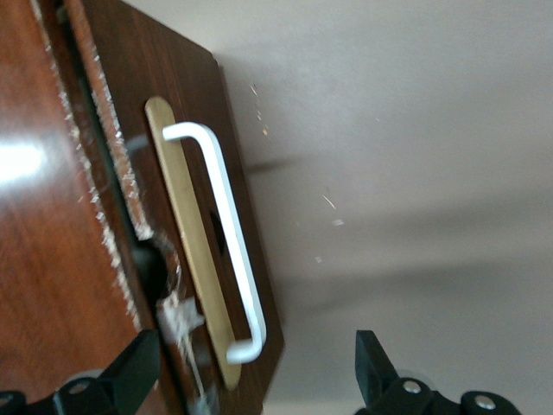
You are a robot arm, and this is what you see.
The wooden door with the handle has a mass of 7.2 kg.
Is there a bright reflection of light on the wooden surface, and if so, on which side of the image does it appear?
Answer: Yes, a bright reflection appears on the left side of the image.
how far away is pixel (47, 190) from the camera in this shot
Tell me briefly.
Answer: Looks like 0.18 m.
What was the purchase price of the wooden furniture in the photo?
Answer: The photo cannot show that.
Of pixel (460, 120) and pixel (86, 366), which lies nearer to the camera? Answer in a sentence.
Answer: Pixel (86, 366) is closer.
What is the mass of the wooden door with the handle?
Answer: 7.2 kg
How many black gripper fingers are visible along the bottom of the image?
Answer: Two black gripper fingers are visible.
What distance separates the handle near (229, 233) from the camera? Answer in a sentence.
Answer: The handle near (229, 233) sits about 0.22 m away.
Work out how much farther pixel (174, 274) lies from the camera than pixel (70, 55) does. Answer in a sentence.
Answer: That's about 0.03 m.
